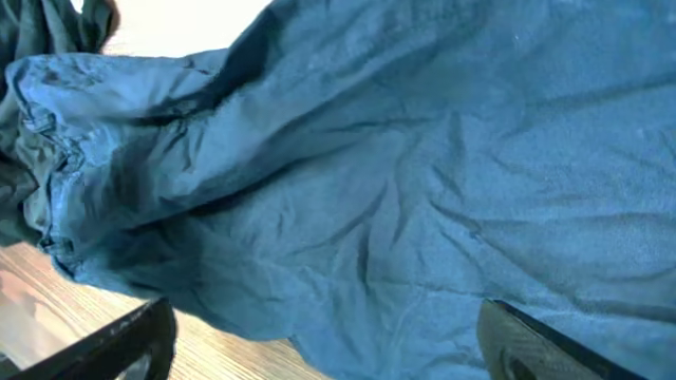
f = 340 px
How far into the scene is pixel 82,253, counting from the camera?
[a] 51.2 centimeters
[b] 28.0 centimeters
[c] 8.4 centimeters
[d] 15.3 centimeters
b
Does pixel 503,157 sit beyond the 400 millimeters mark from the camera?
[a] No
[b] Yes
a
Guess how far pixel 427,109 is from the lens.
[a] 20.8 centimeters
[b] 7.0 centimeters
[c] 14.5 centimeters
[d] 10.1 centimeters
a
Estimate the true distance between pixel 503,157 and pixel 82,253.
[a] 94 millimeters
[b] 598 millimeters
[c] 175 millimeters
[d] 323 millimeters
d
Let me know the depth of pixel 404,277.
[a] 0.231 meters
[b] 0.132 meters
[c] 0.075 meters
a
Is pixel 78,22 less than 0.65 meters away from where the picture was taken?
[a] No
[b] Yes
b
